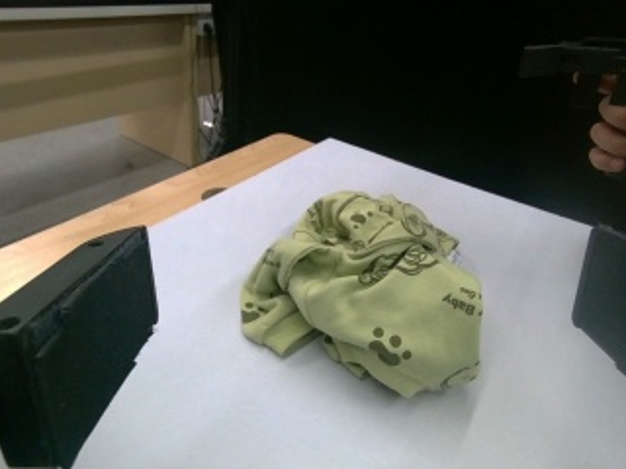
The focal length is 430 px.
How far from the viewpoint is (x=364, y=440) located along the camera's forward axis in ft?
0.93

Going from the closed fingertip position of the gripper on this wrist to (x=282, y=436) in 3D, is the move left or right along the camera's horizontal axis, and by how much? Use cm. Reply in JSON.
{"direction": "left", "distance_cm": 3.1}

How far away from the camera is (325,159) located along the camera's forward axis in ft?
2.11

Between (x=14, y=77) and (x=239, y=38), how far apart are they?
68.7 centimetres

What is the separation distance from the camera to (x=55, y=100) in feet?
4.52

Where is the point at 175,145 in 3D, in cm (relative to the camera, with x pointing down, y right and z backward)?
(-42.3, -65.3, -202.1)

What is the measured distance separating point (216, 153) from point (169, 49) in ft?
1.43

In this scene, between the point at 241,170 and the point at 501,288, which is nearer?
the point at 501,288

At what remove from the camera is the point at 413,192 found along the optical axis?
58.7cm

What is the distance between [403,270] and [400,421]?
107mm

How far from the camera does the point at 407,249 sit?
0.31 metres

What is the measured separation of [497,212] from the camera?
567mm

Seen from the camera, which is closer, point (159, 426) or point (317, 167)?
point (159, 426)

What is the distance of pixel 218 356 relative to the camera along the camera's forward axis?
328mm

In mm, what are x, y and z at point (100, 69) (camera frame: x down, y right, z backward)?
(-564, -723, -1449)

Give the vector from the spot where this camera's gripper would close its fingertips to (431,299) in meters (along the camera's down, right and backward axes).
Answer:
(0.043, 0.069, -0.176)

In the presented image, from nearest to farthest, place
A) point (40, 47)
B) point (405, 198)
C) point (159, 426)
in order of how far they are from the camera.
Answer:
point (159, 426) → point (405, 198) → point (40, 47)

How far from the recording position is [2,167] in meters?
1.86

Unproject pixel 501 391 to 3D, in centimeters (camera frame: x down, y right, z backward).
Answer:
(12.3, 14.7, -32.8)

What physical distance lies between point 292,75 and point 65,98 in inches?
29.62

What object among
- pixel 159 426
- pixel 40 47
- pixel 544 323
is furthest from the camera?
pixel 40 47

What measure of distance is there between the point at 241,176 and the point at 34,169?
66.51 inches

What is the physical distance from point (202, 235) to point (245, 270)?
7.3cm

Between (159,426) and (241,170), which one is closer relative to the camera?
(159,426)

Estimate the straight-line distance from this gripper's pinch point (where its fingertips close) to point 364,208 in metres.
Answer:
0.33

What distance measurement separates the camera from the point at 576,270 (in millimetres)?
473

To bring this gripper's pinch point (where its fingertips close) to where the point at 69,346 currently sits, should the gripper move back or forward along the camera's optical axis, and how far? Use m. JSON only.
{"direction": "back", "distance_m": 0.046}
